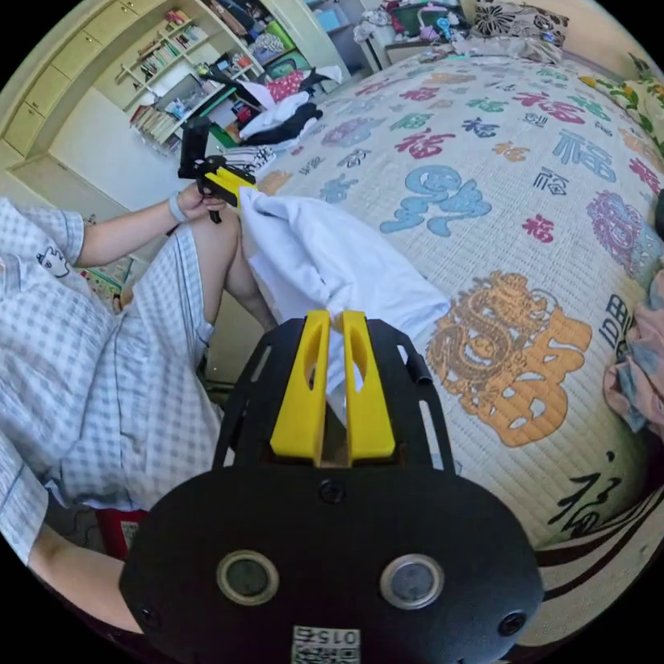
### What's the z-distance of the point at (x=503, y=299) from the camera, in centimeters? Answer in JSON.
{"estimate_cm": 18.8}

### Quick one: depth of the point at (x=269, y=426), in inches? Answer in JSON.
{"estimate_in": 2.6}

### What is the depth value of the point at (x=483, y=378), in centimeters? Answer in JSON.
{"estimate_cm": 18.1}

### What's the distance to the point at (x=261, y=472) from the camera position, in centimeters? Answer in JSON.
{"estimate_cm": 5.0}

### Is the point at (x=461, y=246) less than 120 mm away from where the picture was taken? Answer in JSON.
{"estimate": false}

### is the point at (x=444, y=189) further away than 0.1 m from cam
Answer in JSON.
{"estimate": true}

